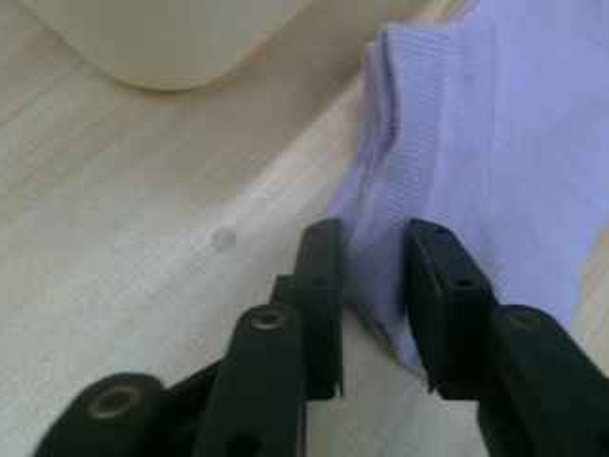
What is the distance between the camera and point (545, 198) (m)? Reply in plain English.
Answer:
Point (545, 198) has a depth from the camera of 0.116 metres.
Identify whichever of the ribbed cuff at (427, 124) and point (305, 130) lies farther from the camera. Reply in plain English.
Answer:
Of the ribbed cuff at (427, 124) and point (305, 130), the one farther from the camera is point (305, 130).
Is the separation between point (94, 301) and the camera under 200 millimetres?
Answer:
Yes.
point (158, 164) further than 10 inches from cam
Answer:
No.
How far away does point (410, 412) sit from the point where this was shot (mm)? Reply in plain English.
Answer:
The distance between the lens and point (410, 412) is 108 millimetres.
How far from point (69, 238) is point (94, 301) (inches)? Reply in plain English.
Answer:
Going straight from point (94, 301) to point (69, 238) covers 0.7 inches.
